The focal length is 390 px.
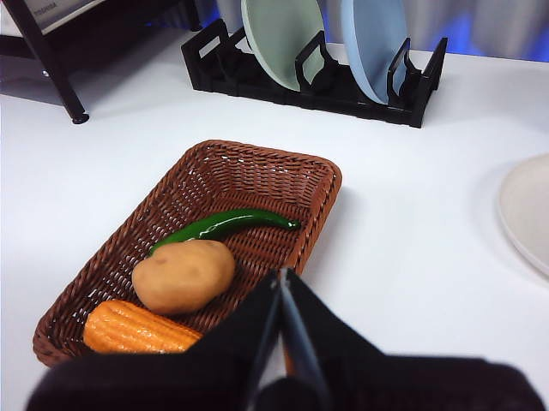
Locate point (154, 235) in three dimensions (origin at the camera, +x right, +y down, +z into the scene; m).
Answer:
(-0.140, 0.035, 0.429)

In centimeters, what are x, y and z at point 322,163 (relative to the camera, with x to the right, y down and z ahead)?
(4.7, -4.7, 43.6)

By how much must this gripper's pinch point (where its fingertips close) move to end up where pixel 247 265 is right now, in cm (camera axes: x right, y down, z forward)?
(-3.8, 3.6, 29.5)

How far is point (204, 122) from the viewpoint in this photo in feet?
2.15

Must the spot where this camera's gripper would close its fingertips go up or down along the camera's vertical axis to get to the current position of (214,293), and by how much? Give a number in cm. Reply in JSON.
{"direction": "down", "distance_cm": 5.3}

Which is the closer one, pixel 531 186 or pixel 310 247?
pixel 310 247

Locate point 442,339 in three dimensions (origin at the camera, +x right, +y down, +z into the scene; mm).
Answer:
(146, 123, 353)

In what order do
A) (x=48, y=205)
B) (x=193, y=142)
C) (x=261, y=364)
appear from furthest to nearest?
(x=193, y=142), (x=48, y=205), (x=261, y=364)

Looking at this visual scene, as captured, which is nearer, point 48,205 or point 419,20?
point 48,205

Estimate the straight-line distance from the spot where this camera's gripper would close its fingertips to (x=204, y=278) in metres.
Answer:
0.24

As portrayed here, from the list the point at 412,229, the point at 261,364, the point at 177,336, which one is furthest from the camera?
the point at 412,229

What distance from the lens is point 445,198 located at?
47.6 centimetres

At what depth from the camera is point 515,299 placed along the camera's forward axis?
37.2 centimetres

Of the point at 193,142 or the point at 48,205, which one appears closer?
the point at 48,205

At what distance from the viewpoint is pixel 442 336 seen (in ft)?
1.16

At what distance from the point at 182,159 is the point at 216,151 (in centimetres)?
4.5

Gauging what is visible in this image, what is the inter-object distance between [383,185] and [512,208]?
0.481ft

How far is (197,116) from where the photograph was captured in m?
0.67

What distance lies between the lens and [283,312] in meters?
0.11

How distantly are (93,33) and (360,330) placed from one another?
63.5 cm

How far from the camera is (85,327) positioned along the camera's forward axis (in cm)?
33.2

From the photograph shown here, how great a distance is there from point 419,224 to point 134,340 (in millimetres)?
323

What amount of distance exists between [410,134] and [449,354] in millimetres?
332

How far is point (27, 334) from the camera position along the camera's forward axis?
40.1cm

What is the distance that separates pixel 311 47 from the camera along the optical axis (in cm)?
64.0

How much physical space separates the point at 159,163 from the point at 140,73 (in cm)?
32.8

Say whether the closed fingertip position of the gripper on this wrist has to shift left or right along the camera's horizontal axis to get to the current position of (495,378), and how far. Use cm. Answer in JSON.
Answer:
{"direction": "right", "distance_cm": 2.9}
